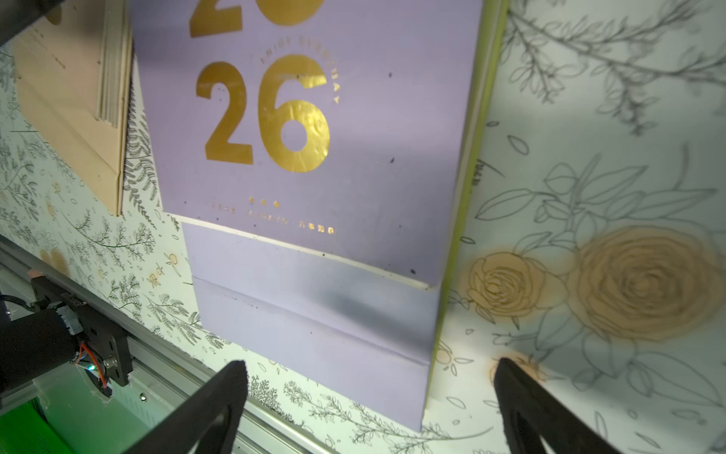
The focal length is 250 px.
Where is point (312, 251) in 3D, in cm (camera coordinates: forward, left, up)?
(11.0, 2.3, -0.9)

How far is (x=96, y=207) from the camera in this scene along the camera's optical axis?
229mm

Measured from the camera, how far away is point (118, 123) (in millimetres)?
176

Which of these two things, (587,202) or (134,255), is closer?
(587,202)

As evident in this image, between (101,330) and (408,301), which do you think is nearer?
(408,301)

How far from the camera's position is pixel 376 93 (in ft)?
0.261

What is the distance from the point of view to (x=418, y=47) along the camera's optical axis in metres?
0.072

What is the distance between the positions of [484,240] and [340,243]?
5.7cm

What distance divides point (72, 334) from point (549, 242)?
45.0 cm

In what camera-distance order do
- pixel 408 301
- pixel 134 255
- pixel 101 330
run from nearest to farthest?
1. pixel 408 301
2. pixel 134 255
3. pixel 101 330

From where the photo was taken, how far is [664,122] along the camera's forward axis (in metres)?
0.075

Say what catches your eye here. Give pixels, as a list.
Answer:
- yellow-green calendar [491,39]

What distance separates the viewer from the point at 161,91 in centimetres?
11.4

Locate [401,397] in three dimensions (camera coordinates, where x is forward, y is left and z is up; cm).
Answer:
(12.6, -1.8, -7.8)

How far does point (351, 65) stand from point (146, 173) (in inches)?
7.40

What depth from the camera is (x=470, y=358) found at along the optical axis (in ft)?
0.380

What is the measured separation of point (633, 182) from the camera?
0.080 metres

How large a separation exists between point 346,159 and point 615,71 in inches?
3.37
